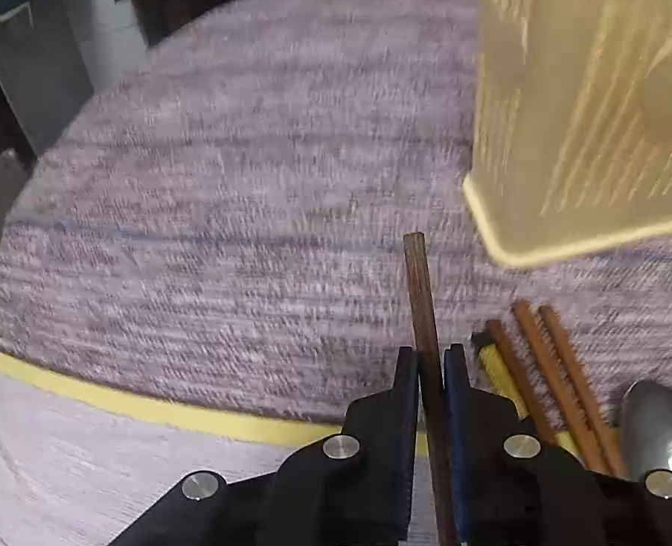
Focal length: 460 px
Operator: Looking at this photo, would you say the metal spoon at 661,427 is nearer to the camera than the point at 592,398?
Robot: yes
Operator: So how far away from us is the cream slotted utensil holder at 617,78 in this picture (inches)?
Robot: about 4.5in
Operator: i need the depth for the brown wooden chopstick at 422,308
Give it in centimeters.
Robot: about 13.7cm
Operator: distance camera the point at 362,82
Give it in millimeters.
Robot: about 299mm
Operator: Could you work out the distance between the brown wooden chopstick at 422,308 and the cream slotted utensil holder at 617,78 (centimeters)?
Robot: about 9.6cm
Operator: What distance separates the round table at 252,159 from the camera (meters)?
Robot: about 0.266m
